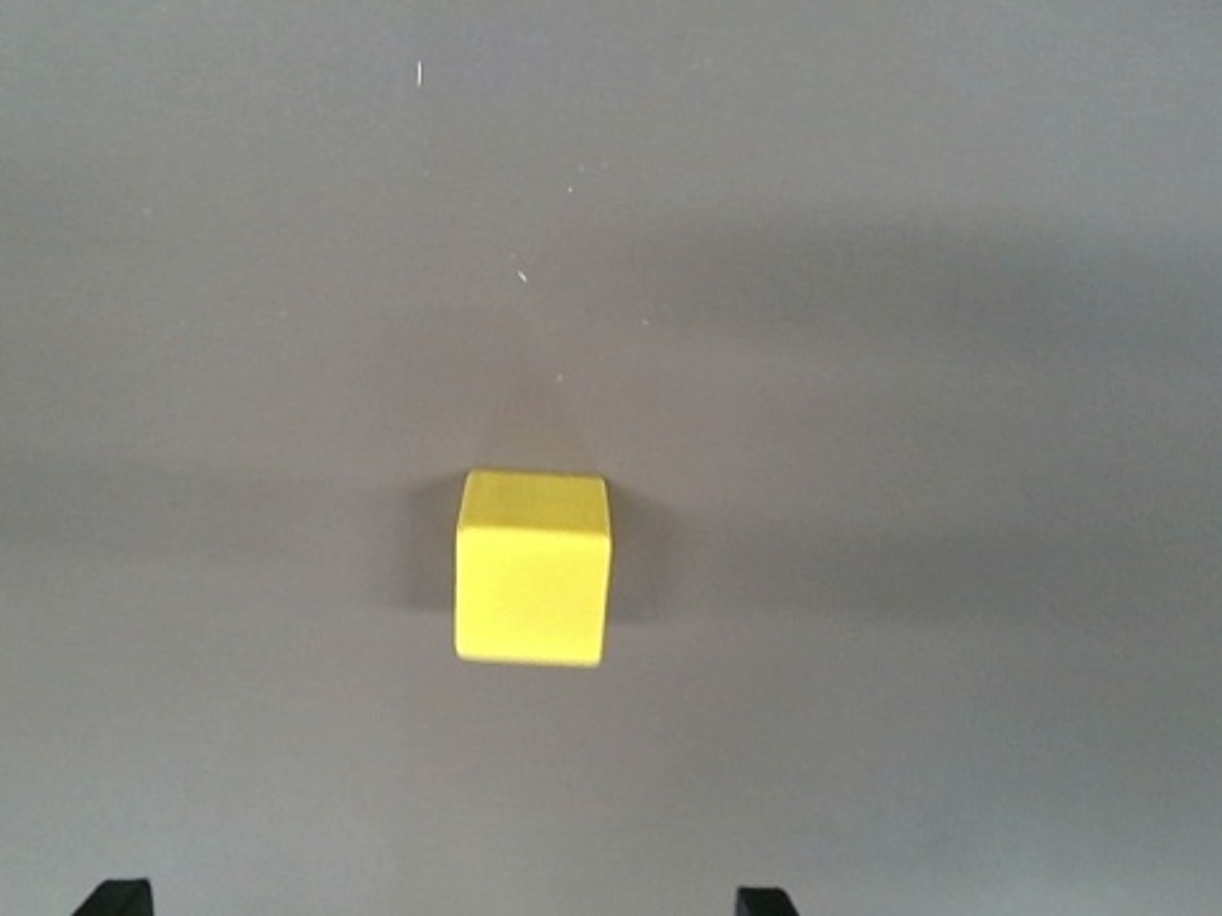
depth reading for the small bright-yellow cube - 312 mm
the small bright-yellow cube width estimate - 49 mm
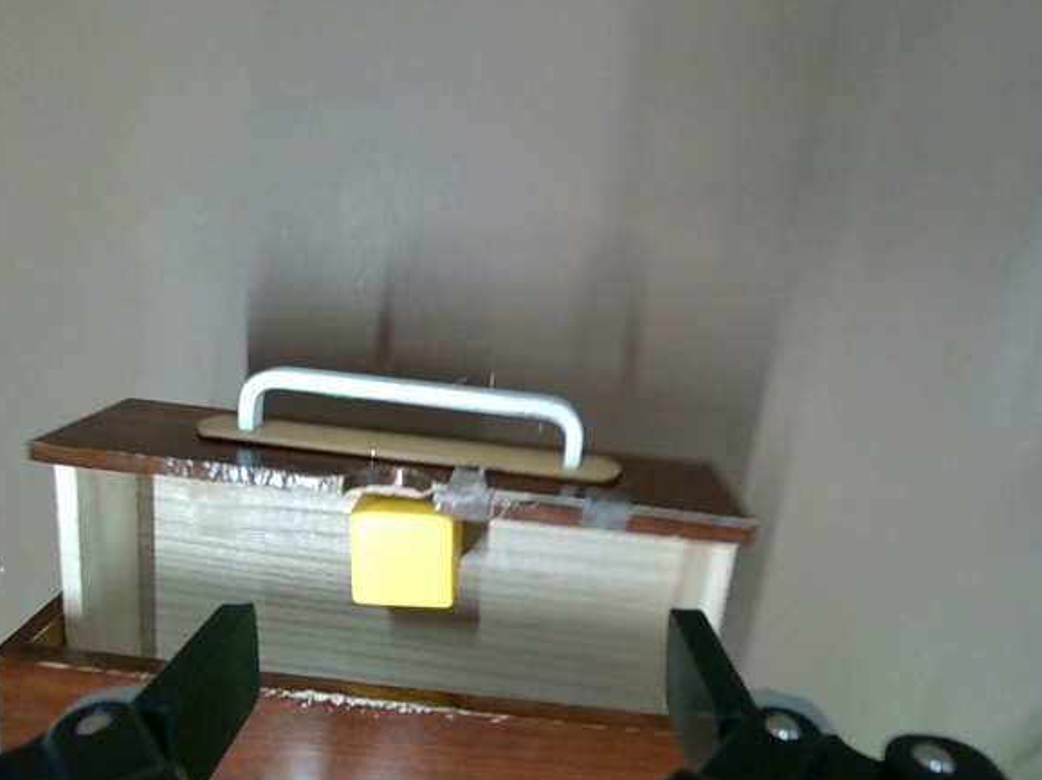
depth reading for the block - 335 mm
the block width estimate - 54 mm
